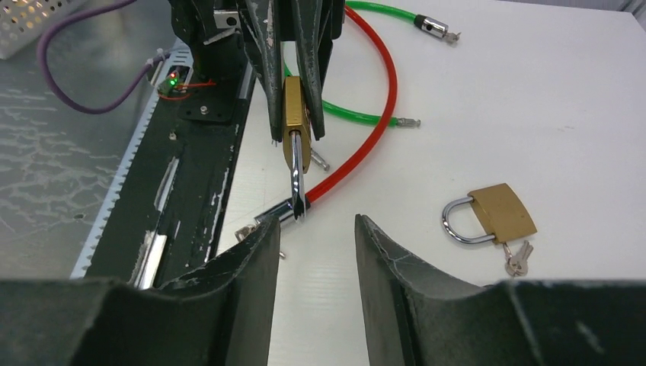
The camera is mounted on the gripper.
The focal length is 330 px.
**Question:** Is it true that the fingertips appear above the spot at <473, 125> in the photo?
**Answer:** no

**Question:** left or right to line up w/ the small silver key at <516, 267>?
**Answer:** right

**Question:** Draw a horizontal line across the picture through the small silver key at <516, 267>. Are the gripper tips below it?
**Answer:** no

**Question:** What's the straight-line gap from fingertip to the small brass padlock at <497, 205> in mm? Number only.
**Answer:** 303

